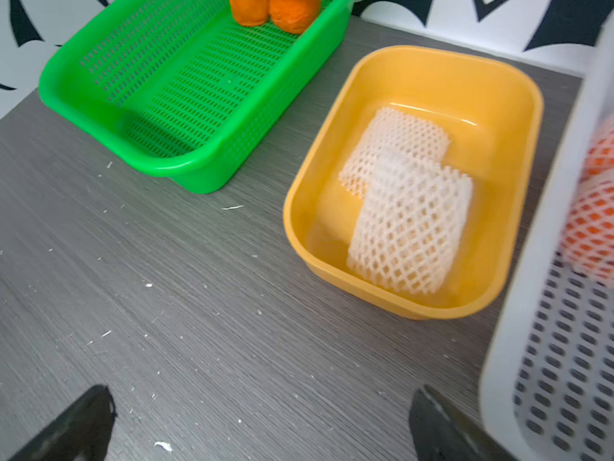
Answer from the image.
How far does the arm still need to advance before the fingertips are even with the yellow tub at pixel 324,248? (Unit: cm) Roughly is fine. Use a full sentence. Counting only the direction the gripper points, the yellow tub at pixel 324,248 is ahead of the jaw tips by 20 cm.
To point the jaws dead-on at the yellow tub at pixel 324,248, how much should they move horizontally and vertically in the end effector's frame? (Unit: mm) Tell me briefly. Go 54 mm right and 70 mm down.
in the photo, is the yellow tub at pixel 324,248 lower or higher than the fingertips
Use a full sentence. The yellow tub at pixel 324,248 is higher in the photo.
